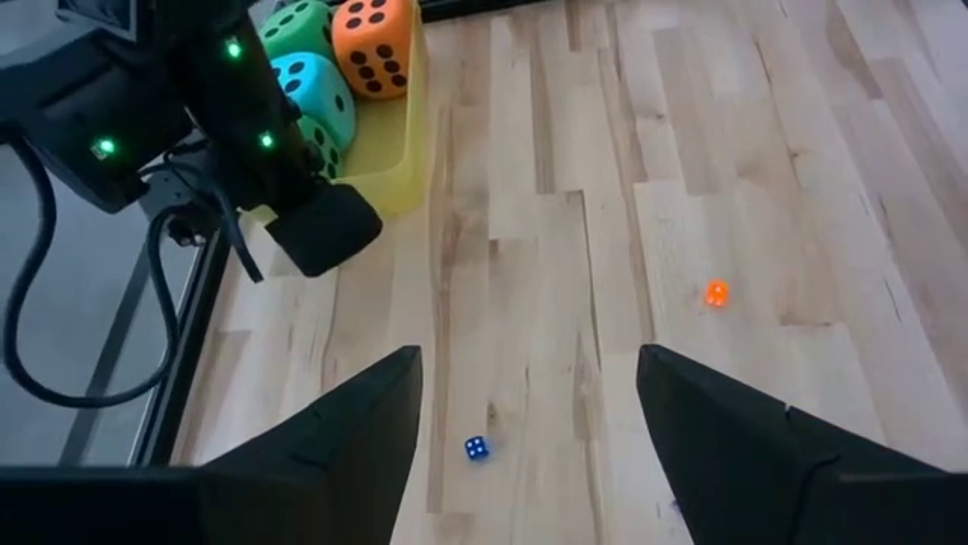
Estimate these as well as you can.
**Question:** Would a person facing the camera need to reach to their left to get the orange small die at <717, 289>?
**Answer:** yes

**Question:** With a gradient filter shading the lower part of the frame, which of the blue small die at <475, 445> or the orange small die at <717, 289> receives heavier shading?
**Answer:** the blue small die

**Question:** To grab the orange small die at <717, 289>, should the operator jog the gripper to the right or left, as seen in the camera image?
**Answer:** right

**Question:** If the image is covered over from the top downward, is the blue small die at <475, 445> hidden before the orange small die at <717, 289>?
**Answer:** no

